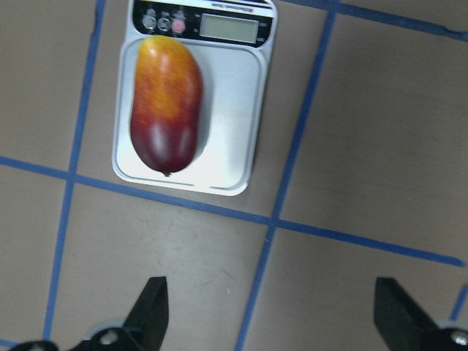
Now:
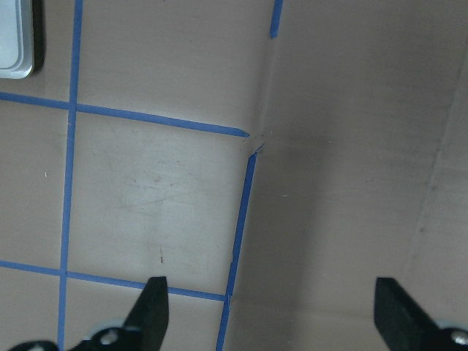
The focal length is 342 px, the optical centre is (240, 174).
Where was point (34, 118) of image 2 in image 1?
[229, 232]
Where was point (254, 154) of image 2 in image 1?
[467, 285]
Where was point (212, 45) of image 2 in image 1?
[444, 171]
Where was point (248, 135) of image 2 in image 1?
[464, 265]
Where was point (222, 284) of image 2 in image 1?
out of view
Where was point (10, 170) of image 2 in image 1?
[190, 283]
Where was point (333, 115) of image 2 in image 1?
out of view
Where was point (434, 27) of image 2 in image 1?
out of view
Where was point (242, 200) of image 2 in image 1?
hidden
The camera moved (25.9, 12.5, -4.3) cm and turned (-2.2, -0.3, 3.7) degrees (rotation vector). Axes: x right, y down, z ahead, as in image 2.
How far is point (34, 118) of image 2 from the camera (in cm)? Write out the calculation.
Match in image 1: (229, 232)
Lens distortion: small
With the camera's turn undone = (229, 232) rotated by (2.2, 0.3, -3.7) degrees = (234, 219)
Parallax in x = 234 - 34 = 200 px
Pixels from centre = 234 - 240 = -6 px
Depth = (focal length * move right - pixels from centre * move ahead) / parallax = (342 * 25.9 - (-6) * (-4.3)) / 200 = (8857.8 - 25.8) / 200 = 8832 / 200 = 44.2 cm
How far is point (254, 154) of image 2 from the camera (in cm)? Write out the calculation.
Match in image 1: (467, 285)
Lens distortion: small
With the camera's turn undone = (467, 285) rotated by (2.2, 0.3, -3.7) degrees = (473, 256)
Parallax in x = 473 - 254 = 219 px
Pixels from centre = 473 - 240 = 233 px
Depth = (focal length * move right - pixels from centre * move ahead) / parallax = (342 * 25.9 - 233 * (-4.3)) / 219 = (8857.8 - (-1001.9)) / 219 = 9859.7 / 219 = 45.0 cm
